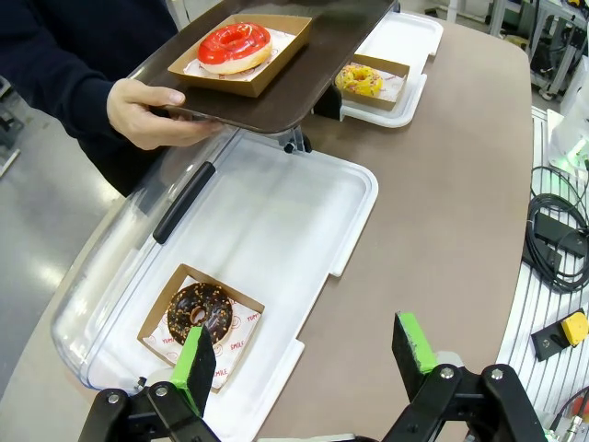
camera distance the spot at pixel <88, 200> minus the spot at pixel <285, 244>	1298 millimetres
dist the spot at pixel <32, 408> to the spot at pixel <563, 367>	2094 millimetres
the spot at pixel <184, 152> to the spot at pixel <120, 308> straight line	184 millimetres
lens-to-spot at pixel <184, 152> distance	358 millimetres
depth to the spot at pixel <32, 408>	1128 millimetres
